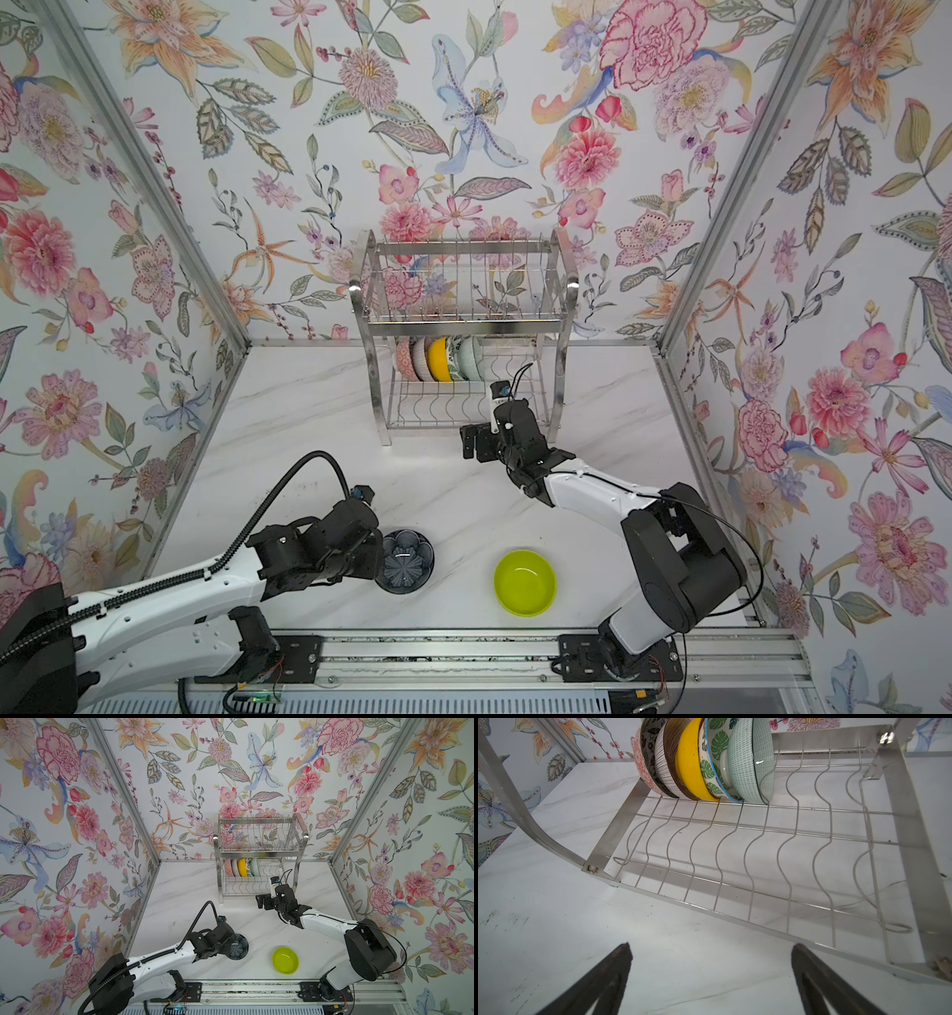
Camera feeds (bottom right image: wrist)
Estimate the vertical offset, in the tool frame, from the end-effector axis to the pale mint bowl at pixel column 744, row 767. up by 9.2 centimeters
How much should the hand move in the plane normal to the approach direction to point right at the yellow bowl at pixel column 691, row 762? left by 2.6 centimeters, up by 9.8 centimeters
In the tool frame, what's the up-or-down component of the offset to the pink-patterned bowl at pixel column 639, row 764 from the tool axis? up by 9.6 centimeters
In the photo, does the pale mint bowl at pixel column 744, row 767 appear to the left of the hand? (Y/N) N
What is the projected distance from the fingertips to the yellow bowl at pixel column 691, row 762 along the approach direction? 18.1 centimeters
